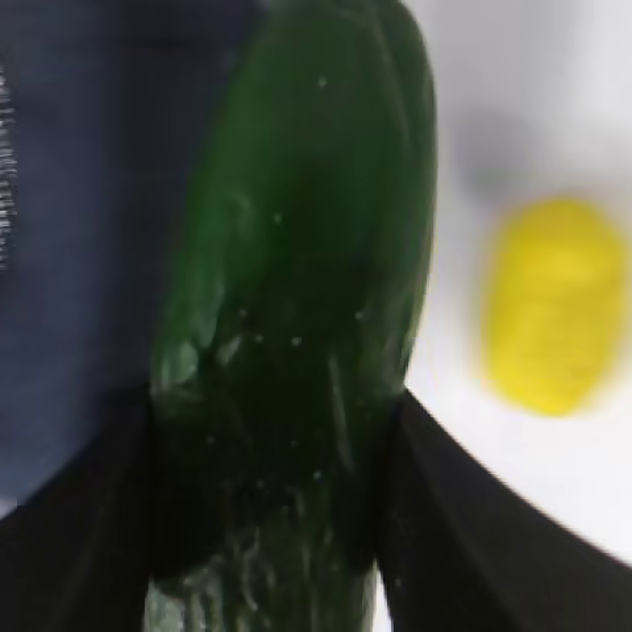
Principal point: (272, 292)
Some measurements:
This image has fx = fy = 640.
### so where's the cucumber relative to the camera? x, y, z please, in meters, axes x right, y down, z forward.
(0.003, 0.001, 0.091)

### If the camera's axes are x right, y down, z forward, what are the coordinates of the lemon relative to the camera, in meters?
(0.083, -0.007, 0.186)

